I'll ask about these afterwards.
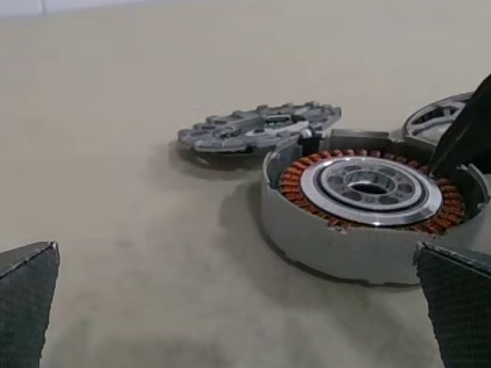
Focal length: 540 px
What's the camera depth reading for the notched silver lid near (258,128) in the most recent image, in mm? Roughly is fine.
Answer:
Approx. 277 mm
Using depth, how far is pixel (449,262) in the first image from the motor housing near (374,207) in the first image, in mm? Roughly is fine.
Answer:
Approx. 123 mm
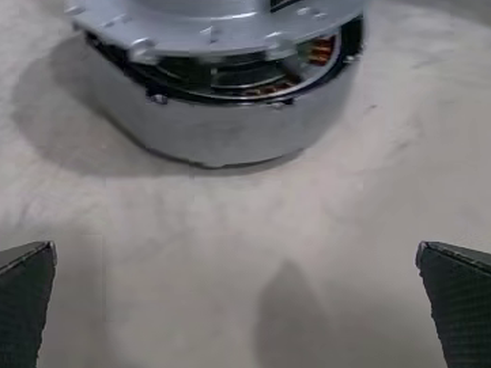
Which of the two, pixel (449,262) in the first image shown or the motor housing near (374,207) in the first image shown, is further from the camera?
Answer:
The motor housing near (374,207) in the first image shown
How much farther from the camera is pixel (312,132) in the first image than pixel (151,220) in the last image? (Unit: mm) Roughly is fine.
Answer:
126 mm
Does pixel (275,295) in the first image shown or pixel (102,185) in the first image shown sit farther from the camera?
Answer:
Pixel (102,185) in the first image shown
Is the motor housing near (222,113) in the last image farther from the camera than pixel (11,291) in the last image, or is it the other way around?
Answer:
The motor housing near (222,113) in the last image
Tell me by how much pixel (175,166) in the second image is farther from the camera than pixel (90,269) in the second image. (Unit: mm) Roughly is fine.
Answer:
Approx. 28 mm
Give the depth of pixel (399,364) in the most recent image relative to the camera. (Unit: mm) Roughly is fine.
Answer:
Approx. 120 mm
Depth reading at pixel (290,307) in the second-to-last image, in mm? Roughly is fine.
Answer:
Approx. 183 mm
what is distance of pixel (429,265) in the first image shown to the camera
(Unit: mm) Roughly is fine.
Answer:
Approx. 102 mm
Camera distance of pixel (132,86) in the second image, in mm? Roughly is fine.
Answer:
Approx. 145 mm
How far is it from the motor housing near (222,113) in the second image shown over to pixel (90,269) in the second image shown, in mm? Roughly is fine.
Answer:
Approx. 53 mm
